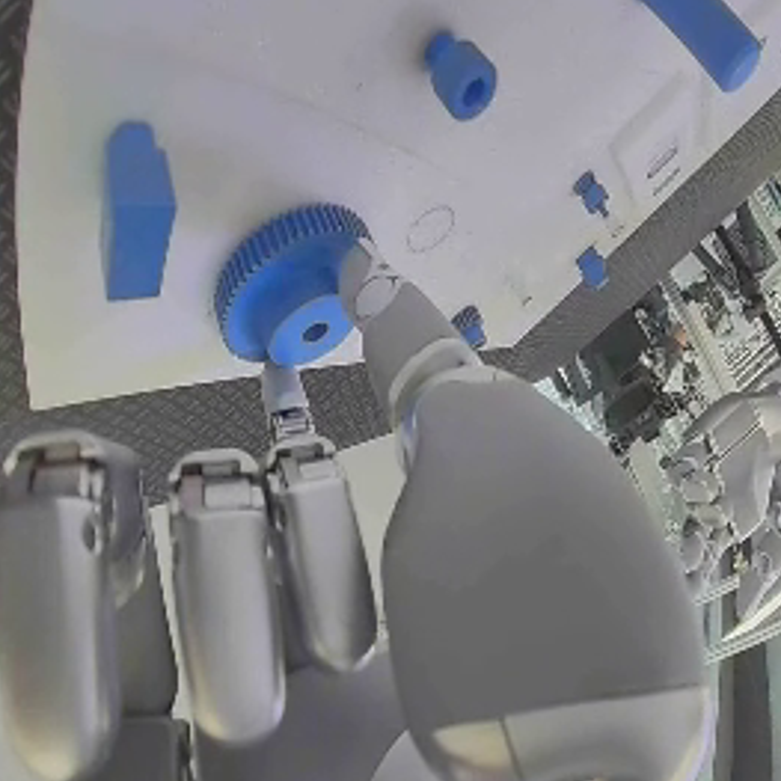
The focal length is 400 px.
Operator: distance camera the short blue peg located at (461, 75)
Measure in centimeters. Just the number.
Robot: 7.4
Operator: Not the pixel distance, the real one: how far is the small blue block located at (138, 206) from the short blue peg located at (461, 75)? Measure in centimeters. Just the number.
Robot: 6.9
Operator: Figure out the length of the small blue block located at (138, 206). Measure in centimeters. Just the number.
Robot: 3.1
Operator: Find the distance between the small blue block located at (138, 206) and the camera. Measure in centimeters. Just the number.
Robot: 6.0
